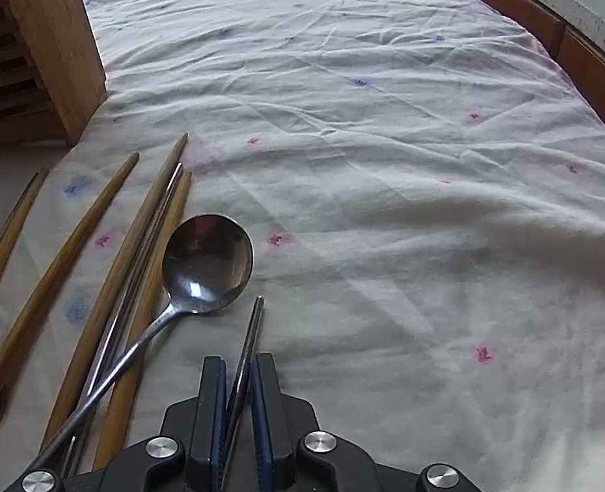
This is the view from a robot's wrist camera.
[INFO] depth difference (the spot at pixel x=449, y=141 farther than the spot at pixel x=434, y=324): 5.8 cm
[INFO] Euclidean the spot at pixel x=376, y=94–the spot at pixel x=449, y=141: 5.4 cm
[INFO] the spot at pixel x=545, y=370 camera depth: 12.1 cm
[INFO] estimated 3D distance, the spot at pixel x=545, y=370 to the spot at pixel x=531, y=231: 6.0 cm
[INFO] closer: the spot at pixel x=440, y=331 or the spot at pixel x=531, y=231: the spot at pixel x=440, y=331
